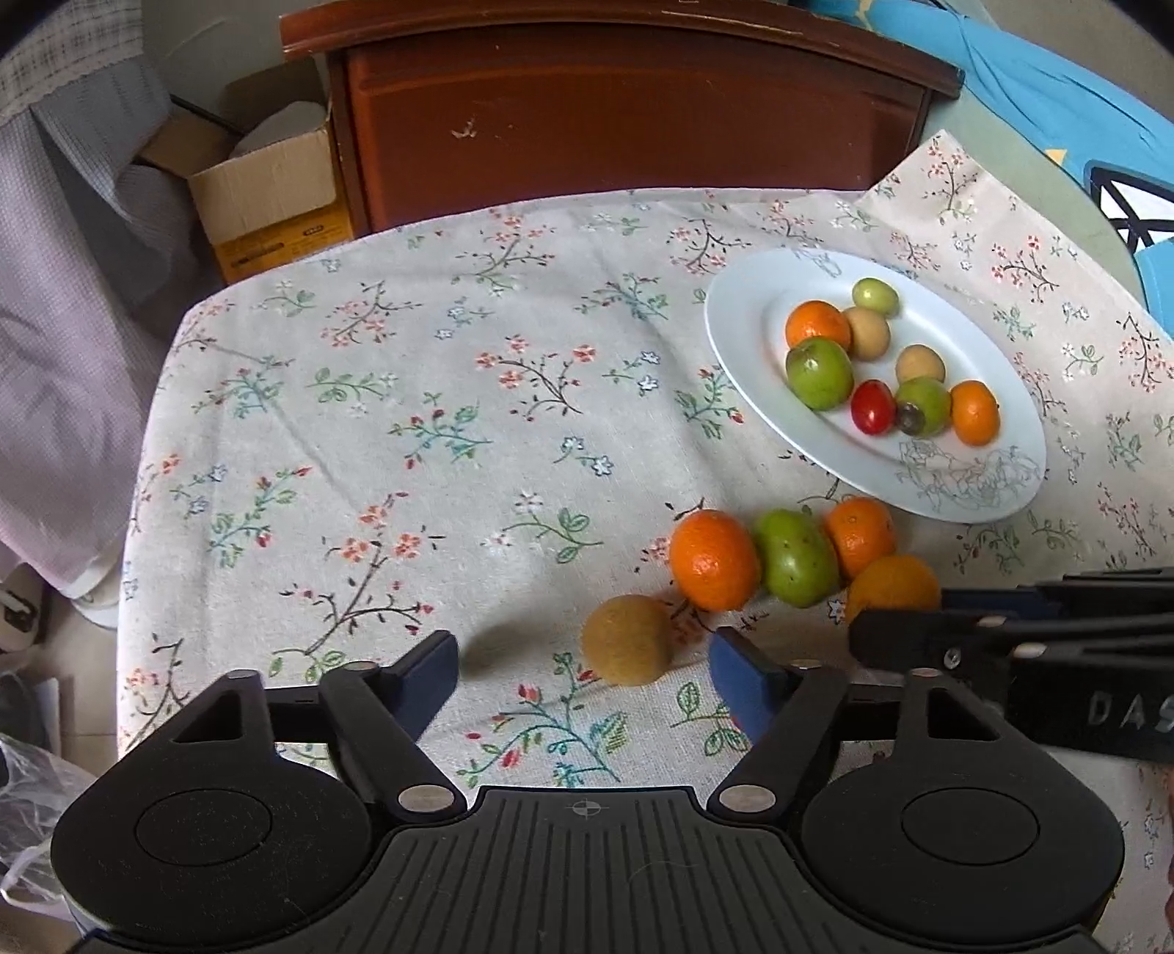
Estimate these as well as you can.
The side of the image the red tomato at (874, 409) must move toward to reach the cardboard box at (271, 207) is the left.
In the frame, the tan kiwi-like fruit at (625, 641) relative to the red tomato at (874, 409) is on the left.
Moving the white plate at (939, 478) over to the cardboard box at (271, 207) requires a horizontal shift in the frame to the left.
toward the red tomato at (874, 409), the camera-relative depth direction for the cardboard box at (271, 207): closer
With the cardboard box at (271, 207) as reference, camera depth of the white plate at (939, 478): closer.
